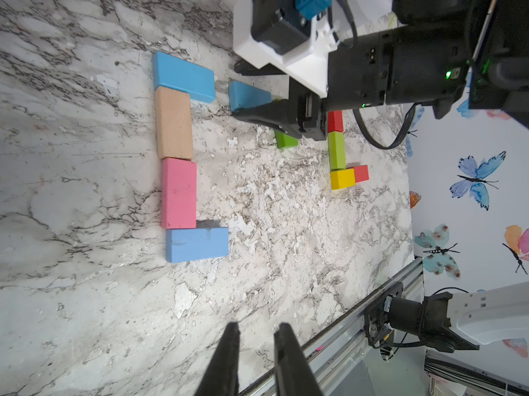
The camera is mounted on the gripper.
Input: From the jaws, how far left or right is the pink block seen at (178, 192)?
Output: 7.0 centimeters to the left
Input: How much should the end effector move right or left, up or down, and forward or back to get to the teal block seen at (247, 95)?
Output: 1.0 centimeters to the left / 7.5 centimeters up / 22.9 centimeters forward
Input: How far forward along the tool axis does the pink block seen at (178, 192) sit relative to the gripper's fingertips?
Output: 12.6 centimeters
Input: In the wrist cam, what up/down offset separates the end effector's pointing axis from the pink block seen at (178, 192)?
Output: 0.4 centimeters up
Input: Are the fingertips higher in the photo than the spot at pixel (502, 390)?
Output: yes
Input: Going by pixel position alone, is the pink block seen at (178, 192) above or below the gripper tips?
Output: above
